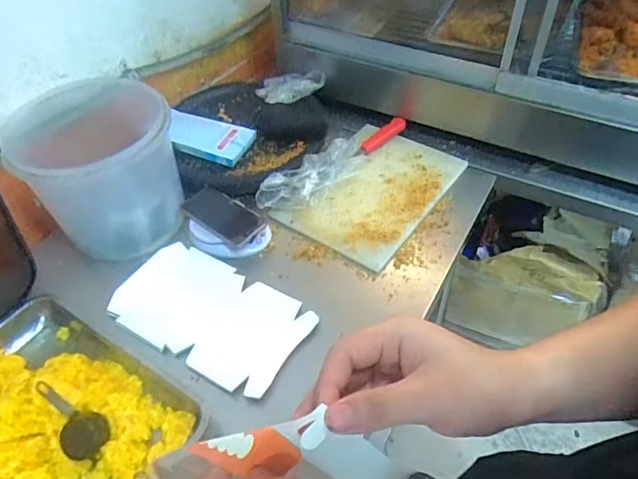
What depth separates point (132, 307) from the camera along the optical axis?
0.833 m

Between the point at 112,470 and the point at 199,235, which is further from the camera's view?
the point at 199,235

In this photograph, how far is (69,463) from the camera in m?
0.678

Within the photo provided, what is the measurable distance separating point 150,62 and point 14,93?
286 mm

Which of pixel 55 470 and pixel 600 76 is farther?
pixel 600 76

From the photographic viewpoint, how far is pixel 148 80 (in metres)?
1.055

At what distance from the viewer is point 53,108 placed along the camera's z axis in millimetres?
884

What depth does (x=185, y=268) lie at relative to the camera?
86.8 centimetres

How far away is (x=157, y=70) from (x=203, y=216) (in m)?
0.364

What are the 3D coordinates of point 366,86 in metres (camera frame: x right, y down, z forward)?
(0.106, -0.340, 1.106)

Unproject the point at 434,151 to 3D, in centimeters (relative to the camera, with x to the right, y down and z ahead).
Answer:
(24.4, -18.6, 105.4)

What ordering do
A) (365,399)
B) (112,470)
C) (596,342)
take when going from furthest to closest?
(112,470), (596,342), (365,399)

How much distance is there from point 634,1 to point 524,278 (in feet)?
2.171

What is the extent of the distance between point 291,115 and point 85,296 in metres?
0.565

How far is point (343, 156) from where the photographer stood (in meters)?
0.985

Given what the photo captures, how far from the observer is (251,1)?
1.223 meters

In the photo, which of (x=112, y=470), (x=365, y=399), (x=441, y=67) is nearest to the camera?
(x=365, y=399)

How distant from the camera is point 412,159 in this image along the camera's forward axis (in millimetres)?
1035

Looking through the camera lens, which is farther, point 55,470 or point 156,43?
point 156,43

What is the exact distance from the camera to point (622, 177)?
956 mm

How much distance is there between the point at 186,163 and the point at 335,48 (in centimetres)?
41.1

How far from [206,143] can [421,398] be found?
84.7 centimetres

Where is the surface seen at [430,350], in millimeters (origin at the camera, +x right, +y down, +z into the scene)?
(68, 68, 306)
